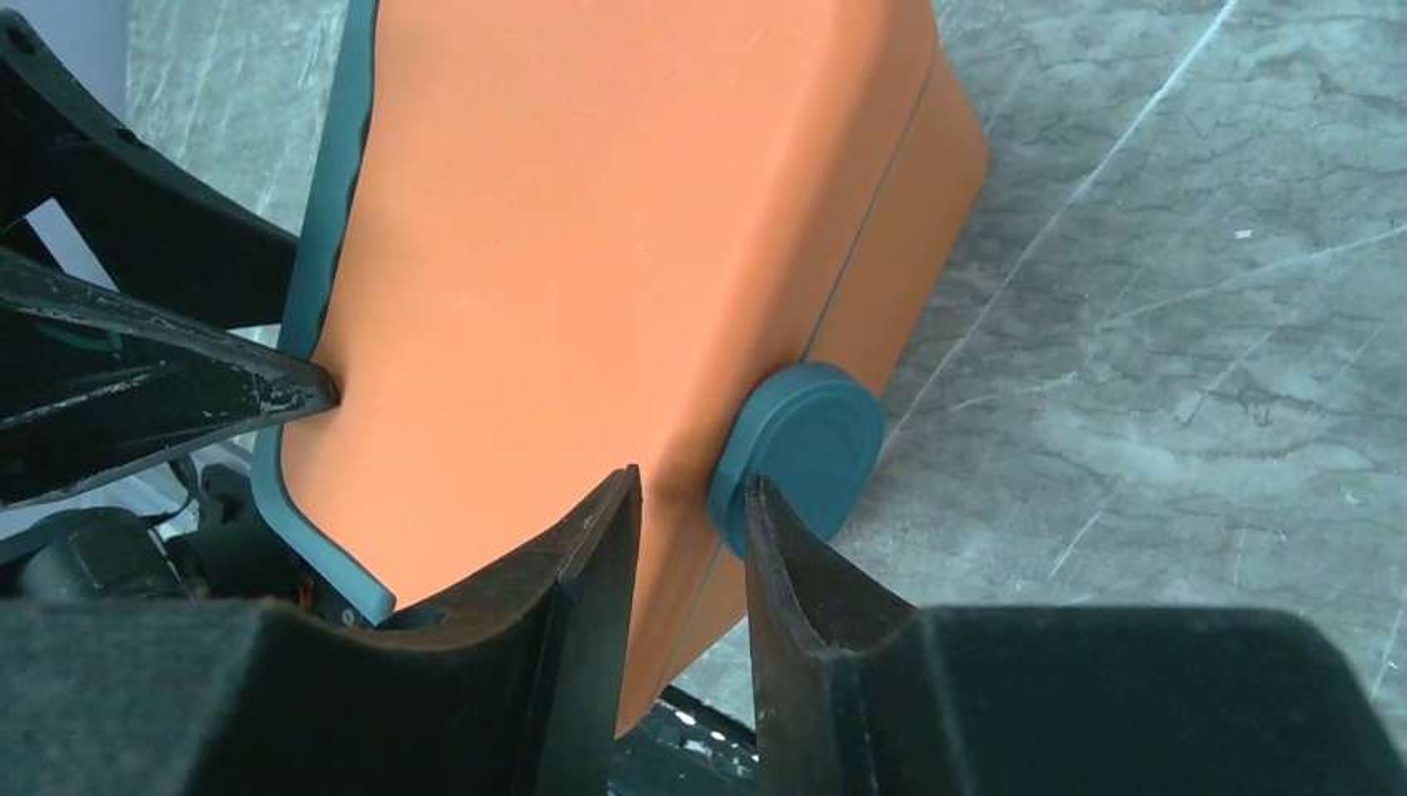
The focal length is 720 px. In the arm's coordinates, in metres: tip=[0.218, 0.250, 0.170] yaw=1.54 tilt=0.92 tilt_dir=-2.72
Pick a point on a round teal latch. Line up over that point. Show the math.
Round teal latch: pixel (808, 430)
Spot straight below the gripper: (703, 480)
Offset right in the picture ≈ 0.018 m
Offset up in the picture ≈ 0.011 m
Picture right, in the arm's axes = (cos(yaw), sin(yaw)) = (cos(1.54), sin(1.54)) = (0.031, 1.000)
Picture up, in the arm's axes = (-sin(yaw), cos(yaw)) = (-1.000, 0.031)
Move = offset right * picture right + offset up * picture up = 0.018 * (0.031, 1.000) + 0.011 * (-1.000, 0.031) = (-0.010, 0.018) m
Goal = tip + move = (0.218, 0.250) + (-0.010, 0.018) = (0.208, 0.268) m
Distance to move = sqrt((-0.010)^2 + 0.018^2) = 0.021 m
Lined up to begin with (within 0.02 m)? 0.021 >= 0.02, so no
